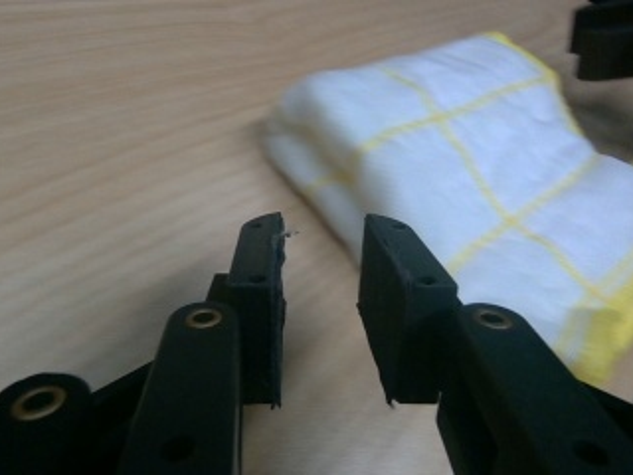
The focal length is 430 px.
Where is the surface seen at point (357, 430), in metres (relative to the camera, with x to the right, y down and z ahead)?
(0.010, 0.051, 0.114)

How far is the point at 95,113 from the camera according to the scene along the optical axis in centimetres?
14.5

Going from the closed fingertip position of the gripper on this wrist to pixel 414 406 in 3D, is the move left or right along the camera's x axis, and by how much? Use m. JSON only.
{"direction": "right", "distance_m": 0.027}

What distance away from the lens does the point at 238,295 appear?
0.075 m

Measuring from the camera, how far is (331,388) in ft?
0.387

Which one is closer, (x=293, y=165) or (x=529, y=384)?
(x=529, y=384)

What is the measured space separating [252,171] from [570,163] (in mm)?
132

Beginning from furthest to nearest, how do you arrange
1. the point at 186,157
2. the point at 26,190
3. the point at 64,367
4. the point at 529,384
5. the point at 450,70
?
the point at 450,70, the point at 186,157, the point at 26,190, the point at 64,367, the point at 529,384

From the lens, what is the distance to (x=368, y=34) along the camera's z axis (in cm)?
24.0

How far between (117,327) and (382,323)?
6.8 cm

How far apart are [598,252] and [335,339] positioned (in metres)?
0.097

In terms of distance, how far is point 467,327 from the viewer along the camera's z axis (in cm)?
6.9

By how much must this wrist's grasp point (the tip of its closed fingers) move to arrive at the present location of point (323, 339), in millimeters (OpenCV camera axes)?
(1, 22, 12)

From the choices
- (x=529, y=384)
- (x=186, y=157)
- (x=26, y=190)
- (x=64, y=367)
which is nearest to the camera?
(x=529, y=384)

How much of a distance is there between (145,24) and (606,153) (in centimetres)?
24.7

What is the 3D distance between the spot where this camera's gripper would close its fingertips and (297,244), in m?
0.029

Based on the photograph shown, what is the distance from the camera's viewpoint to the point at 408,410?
122mm

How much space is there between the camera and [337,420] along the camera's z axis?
0.373 ft

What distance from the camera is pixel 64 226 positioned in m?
0.117

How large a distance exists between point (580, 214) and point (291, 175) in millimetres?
107

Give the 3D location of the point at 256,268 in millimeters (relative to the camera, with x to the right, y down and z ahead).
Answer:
(-11, 6, 79)

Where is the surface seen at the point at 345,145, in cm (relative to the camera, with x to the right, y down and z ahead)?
(0.9, -2.9, 13.7)

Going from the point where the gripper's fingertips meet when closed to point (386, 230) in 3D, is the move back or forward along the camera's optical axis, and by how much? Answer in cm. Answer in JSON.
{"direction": "back", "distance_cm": 2.0}

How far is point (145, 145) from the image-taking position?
0.473ft

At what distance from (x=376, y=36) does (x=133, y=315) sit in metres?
0.204

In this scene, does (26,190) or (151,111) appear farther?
(151,111)

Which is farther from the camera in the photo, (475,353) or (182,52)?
(182,52)
